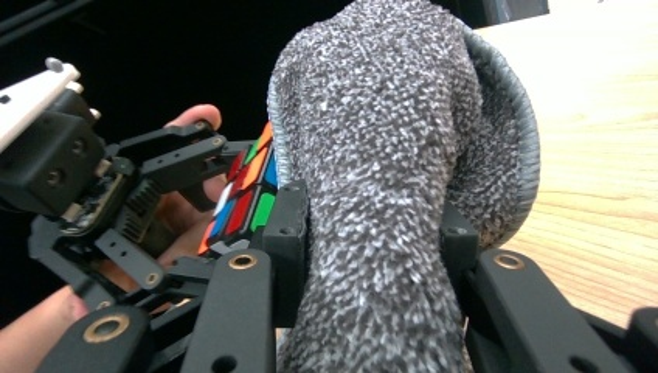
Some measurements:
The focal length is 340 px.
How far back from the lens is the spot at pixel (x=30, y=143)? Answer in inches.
5.3in.
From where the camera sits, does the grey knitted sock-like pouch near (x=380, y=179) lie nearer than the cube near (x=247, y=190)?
Yes.
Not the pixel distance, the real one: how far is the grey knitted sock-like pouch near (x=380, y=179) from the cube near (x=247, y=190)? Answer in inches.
3.7in.
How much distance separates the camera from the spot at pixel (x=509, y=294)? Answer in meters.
0.063m.
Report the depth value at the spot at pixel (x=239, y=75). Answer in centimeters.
99.3cm.
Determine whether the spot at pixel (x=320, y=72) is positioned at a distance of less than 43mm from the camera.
No.
